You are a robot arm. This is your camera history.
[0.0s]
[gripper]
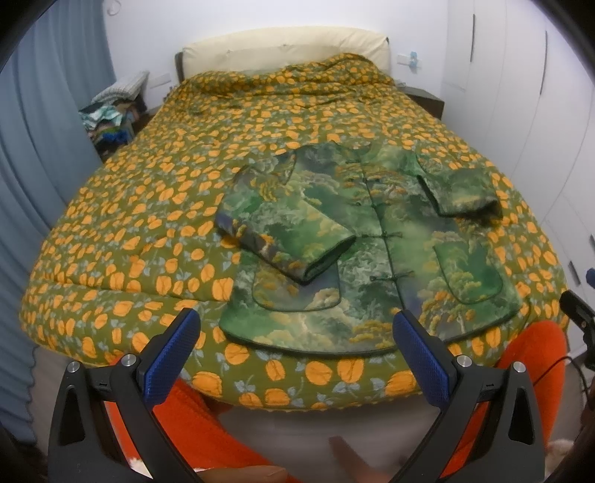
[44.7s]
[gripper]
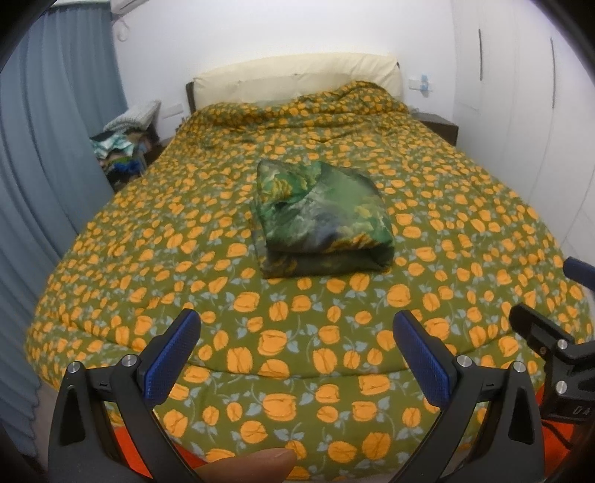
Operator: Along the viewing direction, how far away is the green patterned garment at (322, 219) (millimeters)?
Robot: 403 millimeters
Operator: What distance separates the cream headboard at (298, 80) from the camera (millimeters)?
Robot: 1389 millimeters
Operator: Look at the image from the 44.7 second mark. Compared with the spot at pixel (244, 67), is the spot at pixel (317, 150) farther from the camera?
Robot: no
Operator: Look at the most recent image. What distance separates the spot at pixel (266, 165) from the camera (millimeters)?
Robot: 492 millimeters
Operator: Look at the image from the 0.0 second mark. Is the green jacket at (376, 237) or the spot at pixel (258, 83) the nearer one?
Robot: the green jacket at (376, 237)
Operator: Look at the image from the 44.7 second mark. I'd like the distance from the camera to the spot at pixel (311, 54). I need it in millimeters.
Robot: 1310 millimeters
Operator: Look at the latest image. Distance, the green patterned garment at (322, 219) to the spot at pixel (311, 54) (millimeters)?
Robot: 1705 millimeters
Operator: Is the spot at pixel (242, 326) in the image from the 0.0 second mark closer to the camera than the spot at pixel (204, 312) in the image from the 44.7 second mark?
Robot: yes
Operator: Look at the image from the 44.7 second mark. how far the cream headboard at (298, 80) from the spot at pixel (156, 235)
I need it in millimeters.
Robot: 1508 millimeters
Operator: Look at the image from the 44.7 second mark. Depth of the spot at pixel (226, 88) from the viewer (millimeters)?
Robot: 1440 millimeters
